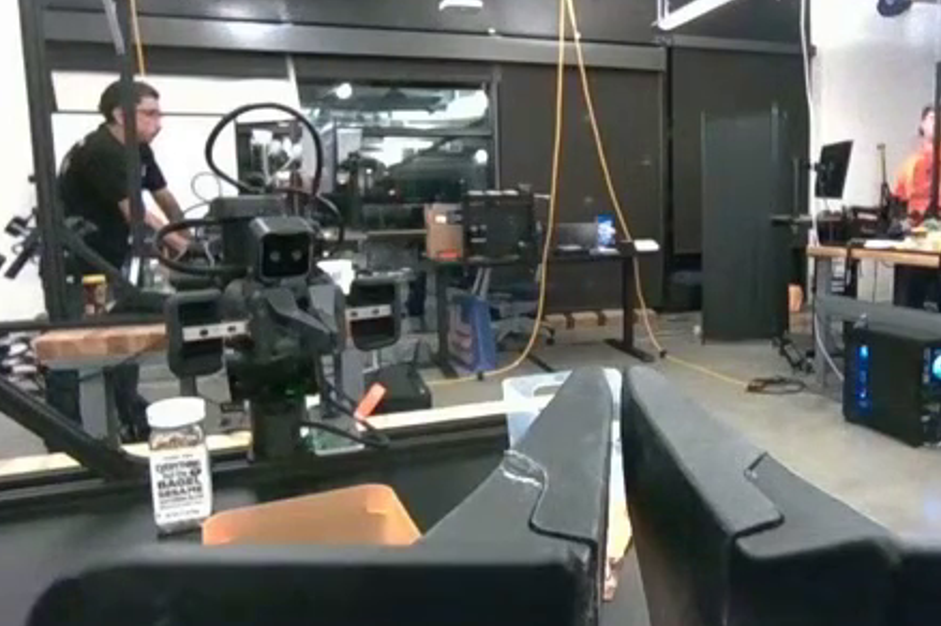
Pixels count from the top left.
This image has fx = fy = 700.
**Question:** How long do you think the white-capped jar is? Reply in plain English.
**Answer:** The actual length of the white-capped jar is close to 0.110 metres.

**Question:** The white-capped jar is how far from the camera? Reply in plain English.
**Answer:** The white-capped jar is at a depth of 0.589 metres.

